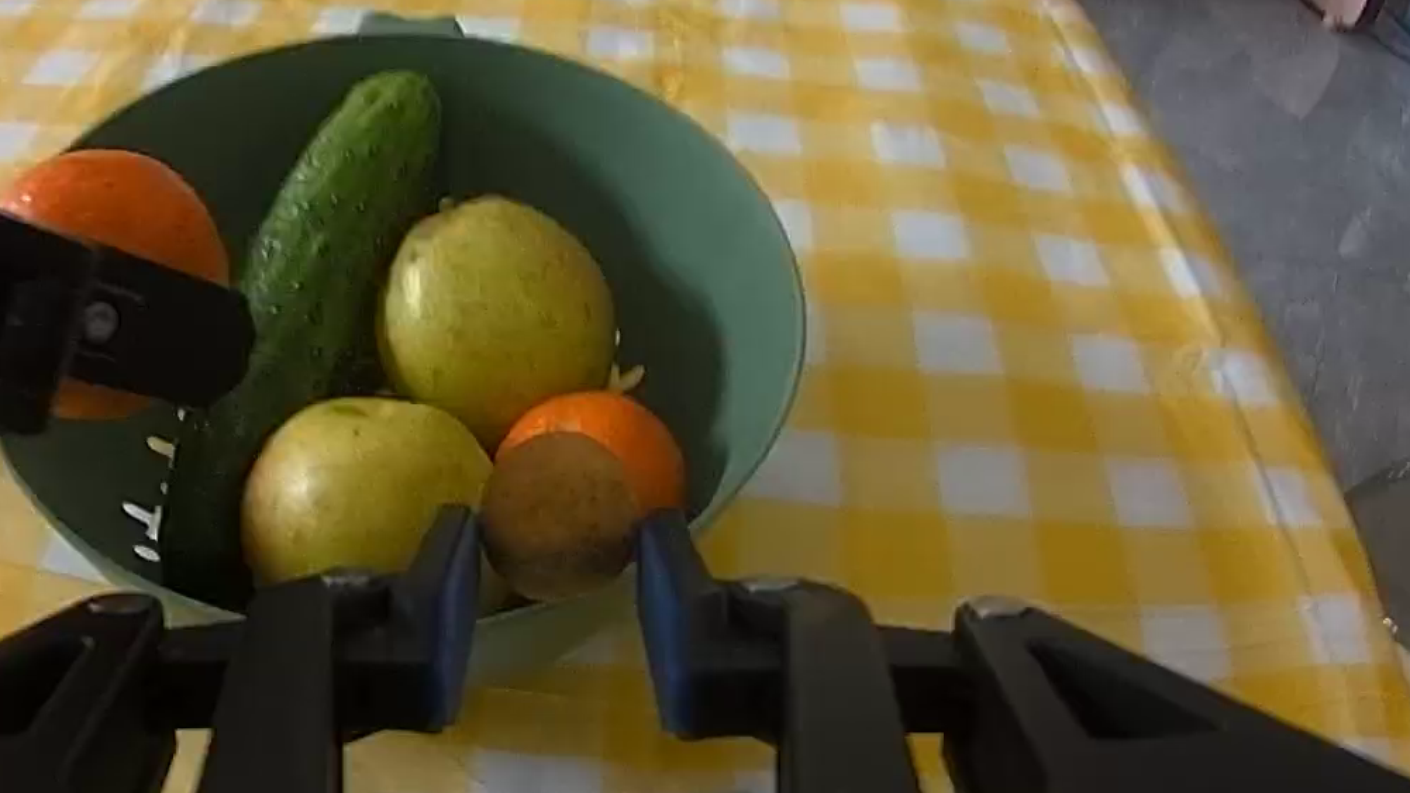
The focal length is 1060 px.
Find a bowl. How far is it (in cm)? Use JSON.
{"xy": [683, 233], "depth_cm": 29.4}
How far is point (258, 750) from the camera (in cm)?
6.6
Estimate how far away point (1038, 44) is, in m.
0.51
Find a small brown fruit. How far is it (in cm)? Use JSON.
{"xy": [558, 500], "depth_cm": 14.3}
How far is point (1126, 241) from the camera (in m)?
0.40
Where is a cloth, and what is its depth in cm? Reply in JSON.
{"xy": [1043, 399], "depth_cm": 32.9}
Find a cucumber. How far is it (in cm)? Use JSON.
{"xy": [314, 265], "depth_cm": 26.9}
